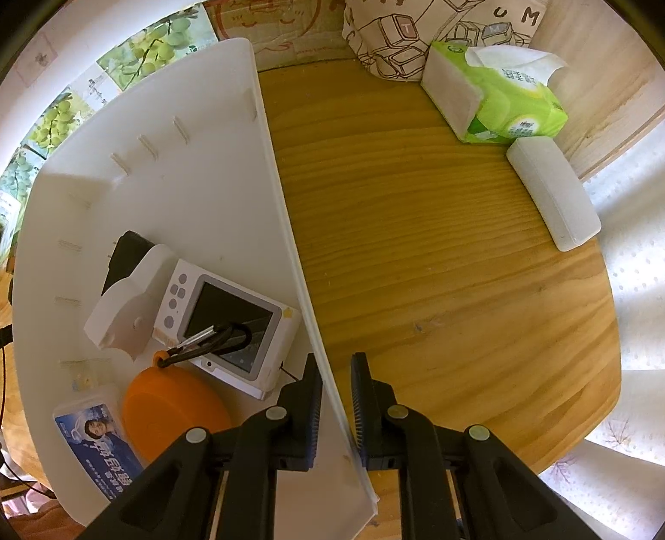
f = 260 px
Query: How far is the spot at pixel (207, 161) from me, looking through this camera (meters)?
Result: About 0.200 m.
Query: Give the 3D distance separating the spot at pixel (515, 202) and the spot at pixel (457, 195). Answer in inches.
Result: About 2.4 in.
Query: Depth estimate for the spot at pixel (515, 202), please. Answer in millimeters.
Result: About 190 mm.
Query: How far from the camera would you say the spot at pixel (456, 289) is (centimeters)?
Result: About 17.2 cm.
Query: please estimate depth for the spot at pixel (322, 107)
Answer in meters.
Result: About 0.216 m.
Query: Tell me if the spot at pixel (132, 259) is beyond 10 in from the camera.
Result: Nope.
